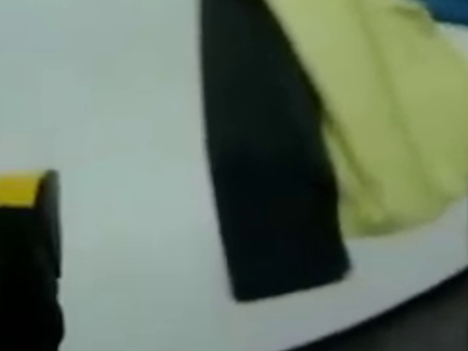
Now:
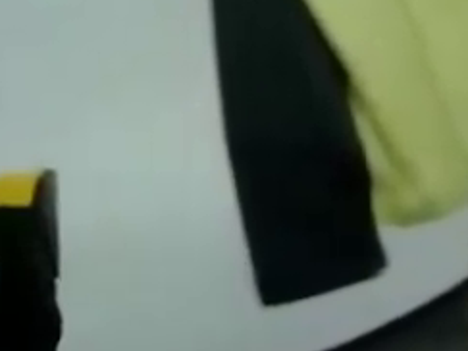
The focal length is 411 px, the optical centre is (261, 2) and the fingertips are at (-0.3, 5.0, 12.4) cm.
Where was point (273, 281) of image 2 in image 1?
[246, 280]
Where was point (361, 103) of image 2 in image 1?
[332, 128]
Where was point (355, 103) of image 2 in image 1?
[327, 127]
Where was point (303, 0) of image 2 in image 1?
[284, 36]
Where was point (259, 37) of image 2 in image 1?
[241, 64]
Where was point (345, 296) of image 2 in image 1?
[314, 296]
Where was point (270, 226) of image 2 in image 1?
[245, 229]
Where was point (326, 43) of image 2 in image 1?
[304, 75]
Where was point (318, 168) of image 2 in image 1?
[293, 182]
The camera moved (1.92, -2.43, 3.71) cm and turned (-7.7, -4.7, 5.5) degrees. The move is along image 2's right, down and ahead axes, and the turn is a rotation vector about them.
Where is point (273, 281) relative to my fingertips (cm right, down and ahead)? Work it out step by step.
In image 1: (246, 280)
Lens distortion: large, but it has little effect on this depth
Corrected for the turn = (246, 280) rotated by (7.7, 4.7, -5.5) degrees = (302, 205)
Disparity in y = 205 - 281 = -76 px
Pixels from centre = 205 - 2 = 203 px
Depth = (focal length * move down - pixels from centre * move ahead) / disparity = (411 * (-2.43) - 203 * 3.71) / (-76) = (-998.73 - 753.13) / (-76) = -1751.86 / (-76) = 23.1 cm
Right of the camera ~ 0.8 cm
Down from the camera ~ 18.9 cm
Offset = (right, down, depth) - fingertips = (0.8, 18.9, 23.1) - (-0.3, 5.0, 12.4) = (1.1, 13.9, 10.7) cm
Between the fingers? no
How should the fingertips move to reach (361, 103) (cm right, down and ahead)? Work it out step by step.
In image 1: (332, 128)
Lens distortion: small
Corrected for the turn = (332, 128) rotated by (7.7, 4.7, -5.5) degrees = (374, 63)
Disparity in y = 63 - 103 = -40 px
Pixels from centre = 63 - 2 = 61 px
Depth = (focal length * move down - pixels from centre * move ahead) / disparity = (411 * (-2.43) - 61 * 3.71) / (-40) = (-998.73 - 226.31) / (-40) = -1225.04 / (-40) = 30.6 cm
Right of the camera ~ 7.7 cm
Down from the camera ~ 7.8 cm
Offset = (right, down, depth) - fingertips = (7.7, 7.8, 30.6) - (-0.3, 5.0, 12.4) = (8.0, 2.8, 18.2) cm
Between the fingers? no
